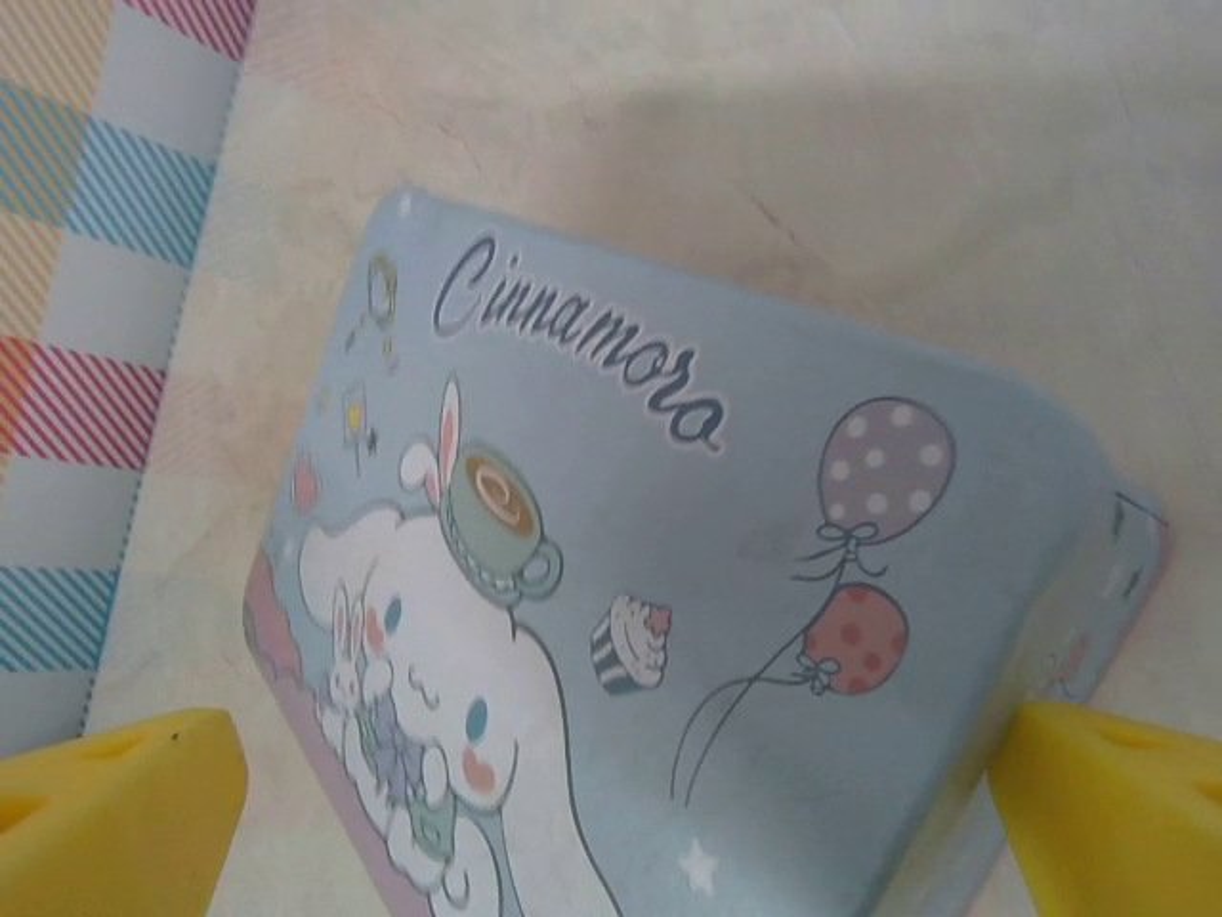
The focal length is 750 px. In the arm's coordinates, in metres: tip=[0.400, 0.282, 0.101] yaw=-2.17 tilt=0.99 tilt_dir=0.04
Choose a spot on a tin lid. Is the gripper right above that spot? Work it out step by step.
Tin lid: at (726, 575)
Spot straight below the gripper: (669, 738)
Gap right in the image ≈ 0.011 m
Gap up in the image ≈ 0.022 m
Image right, in the arm's axes = (cos(yaw), sin(yaw)) = (cos(-2.17), sin(-2.17)) = (-0.564, -0.826)
Image up, in the arm's axes = (-sin(yaw), cos(yaw)) = (0.826, -0.564)
Move = gap right × image right + gap up × image up = 0.011 × (-0.564, -0.826) + 0.022 × (0.826, -0.564) = (0.012, -0.021) m
Target = tip + move = (0.400, 0.282) + (0.012, -0.021) = (0.412, 0.261) m
Distance to move = √(0.012² + (-0.021)²) = 0.024 m
Lined up (within 0.02 m)? 0.024 ≥ 0.02, so no
